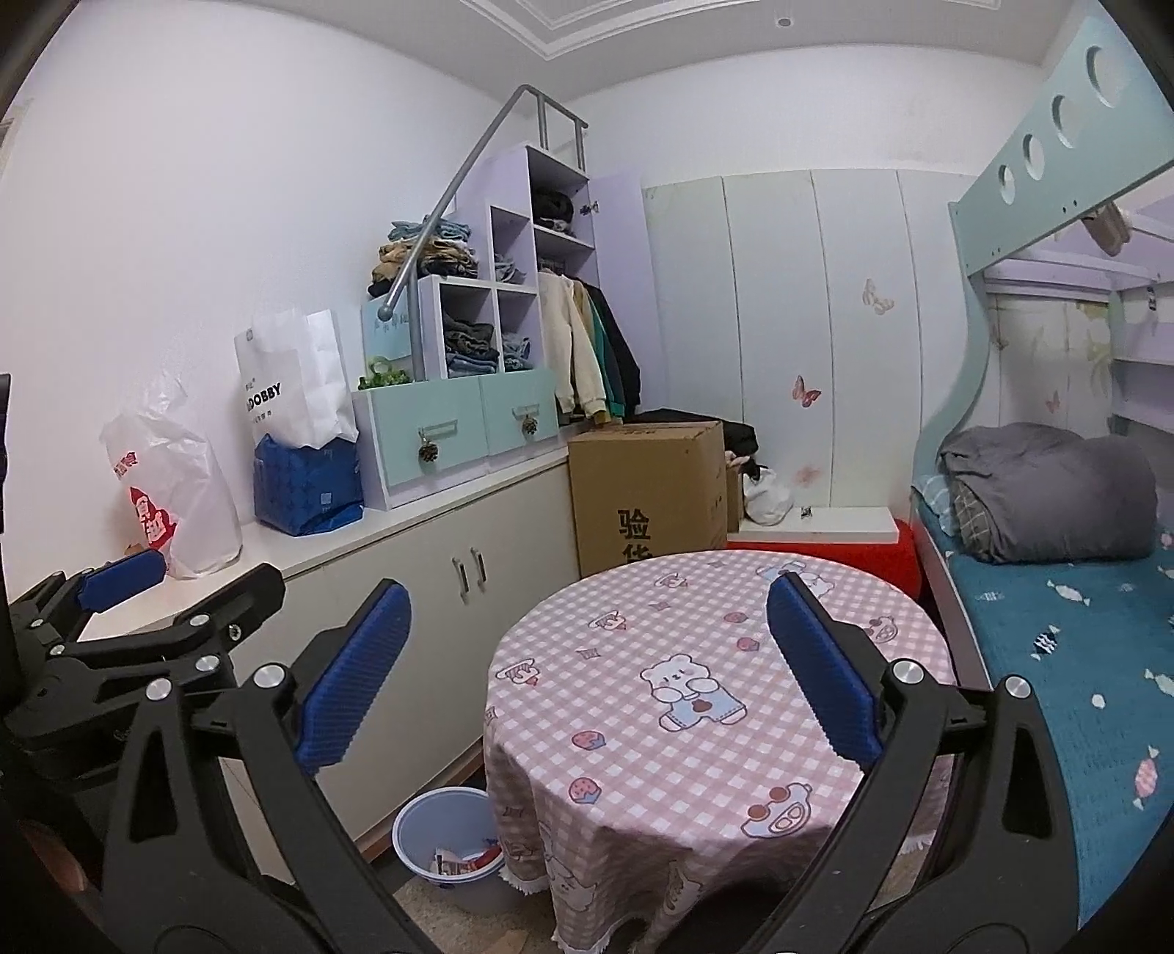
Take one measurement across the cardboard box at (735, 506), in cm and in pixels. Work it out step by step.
True size ≈ 24.4 cm
Edge pixels: (735, 469), (735, 533)
Size in pixels = 533 − 469 = 64 px
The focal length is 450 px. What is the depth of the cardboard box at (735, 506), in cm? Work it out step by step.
Depth = focal length × true size ÷ size in pixels = 450 × 24.4 ÷ 64 = 171.6 cm
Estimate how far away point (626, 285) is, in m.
1.910
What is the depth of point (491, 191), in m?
1.527
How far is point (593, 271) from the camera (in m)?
1.957
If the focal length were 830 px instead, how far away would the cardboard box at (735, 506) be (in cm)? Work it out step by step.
Depth = focal length × true size ÷ size in pixels = 830 × 24.4 ÷ 64 = 316.4 cm
